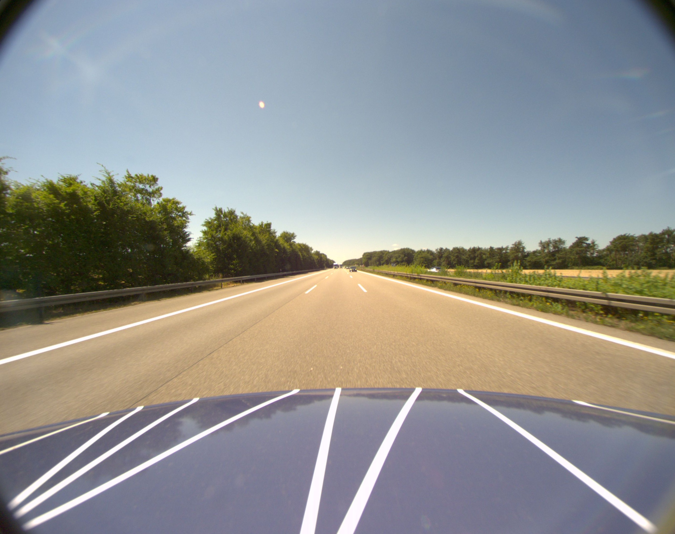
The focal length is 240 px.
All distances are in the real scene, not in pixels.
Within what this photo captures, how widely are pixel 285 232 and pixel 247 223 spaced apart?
22.1 m

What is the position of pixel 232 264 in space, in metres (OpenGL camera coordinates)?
(-11.86, 0.60, -26.36)

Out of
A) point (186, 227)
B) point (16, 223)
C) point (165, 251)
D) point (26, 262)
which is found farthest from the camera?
point (186, 227)

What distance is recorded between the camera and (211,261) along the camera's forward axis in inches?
897

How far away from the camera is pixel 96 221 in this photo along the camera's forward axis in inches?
484

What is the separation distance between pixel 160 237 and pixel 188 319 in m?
10.4

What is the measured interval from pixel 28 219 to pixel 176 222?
8.30m

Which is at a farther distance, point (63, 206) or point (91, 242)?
point (91, 242)

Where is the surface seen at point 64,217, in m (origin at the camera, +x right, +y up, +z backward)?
(-11.93, 2.25, -10.30)

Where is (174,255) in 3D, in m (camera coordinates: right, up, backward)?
(-11.76, 1.03, -16.99)

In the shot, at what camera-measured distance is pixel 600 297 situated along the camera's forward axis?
6016 millimetres

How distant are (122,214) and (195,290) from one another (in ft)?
24.7

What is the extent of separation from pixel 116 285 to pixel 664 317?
66.7 feet

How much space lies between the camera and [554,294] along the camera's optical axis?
7.13 metres

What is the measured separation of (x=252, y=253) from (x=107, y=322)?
75.6ft

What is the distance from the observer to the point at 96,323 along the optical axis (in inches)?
306

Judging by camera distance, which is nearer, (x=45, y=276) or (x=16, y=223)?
(x=16, y=223)

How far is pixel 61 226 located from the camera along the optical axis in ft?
33.8

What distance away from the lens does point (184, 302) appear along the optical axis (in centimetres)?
1213

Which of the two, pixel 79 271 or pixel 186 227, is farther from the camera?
pixel 186 227

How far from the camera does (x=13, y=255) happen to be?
8.82m

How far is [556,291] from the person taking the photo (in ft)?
24.9

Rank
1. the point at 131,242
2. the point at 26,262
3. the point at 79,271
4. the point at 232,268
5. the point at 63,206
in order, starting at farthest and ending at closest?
the point at 232,268 > the point at 131,242 > the point at 79,271 > the point at 63,206 > the point at 26,262
